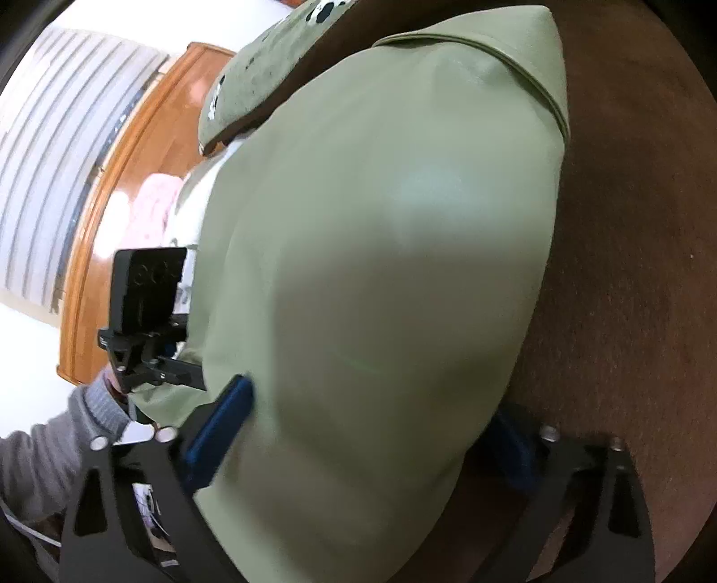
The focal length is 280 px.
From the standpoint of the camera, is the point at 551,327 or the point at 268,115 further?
the point at 268,115

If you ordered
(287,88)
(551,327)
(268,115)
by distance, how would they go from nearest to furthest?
(551,327), (287,88), (268,115)

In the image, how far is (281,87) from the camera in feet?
1.11

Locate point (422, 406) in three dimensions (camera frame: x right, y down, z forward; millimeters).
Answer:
(19, 32, 74)

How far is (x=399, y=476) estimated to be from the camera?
0.08 m

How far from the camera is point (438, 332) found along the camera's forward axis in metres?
0.07

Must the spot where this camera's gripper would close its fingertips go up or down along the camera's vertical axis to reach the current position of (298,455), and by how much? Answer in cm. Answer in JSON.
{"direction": "down", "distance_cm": 2.2}

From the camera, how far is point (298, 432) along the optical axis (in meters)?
0.09

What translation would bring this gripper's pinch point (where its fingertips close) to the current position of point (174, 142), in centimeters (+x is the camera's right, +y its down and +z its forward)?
(-67.4, -60.3, 58.1)

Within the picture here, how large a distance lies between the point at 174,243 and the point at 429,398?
0.65 m

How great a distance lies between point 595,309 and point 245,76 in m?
0.61

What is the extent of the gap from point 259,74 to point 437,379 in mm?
545

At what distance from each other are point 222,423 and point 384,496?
0.06 meters

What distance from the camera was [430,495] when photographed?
77 mm

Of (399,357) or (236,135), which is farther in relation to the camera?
(236,135)

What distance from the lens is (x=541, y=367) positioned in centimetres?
7.8

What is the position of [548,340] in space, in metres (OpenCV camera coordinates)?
(0.066, 0.014, 0.079)

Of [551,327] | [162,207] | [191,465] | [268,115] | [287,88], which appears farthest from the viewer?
[162,207]

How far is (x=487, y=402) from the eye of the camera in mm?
72

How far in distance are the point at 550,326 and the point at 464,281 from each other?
42 mm

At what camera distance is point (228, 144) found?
565 mm

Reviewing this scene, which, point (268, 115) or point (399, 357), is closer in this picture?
point (399, 357)

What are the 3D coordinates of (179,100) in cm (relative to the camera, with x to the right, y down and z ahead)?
(-68.9, -76.0, 67.2)

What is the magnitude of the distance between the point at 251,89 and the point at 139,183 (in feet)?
2.12

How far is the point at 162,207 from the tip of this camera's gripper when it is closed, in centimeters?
85.6

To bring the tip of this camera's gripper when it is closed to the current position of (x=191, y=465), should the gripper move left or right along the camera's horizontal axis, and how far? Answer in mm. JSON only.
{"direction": "left", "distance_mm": 50}

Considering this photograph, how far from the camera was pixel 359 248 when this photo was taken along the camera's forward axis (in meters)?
0.09
